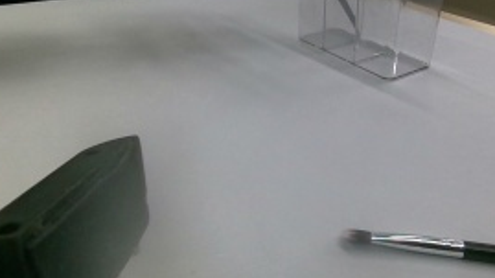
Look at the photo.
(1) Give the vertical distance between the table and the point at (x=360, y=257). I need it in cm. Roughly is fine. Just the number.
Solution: 0
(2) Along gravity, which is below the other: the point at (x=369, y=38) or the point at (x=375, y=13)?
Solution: point at (x=369, y=38)
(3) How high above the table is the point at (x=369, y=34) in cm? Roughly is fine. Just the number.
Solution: 3
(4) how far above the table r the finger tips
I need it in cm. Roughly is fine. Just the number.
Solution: 8
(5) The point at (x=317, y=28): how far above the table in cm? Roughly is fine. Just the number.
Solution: 2
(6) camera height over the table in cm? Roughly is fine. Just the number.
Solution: 14
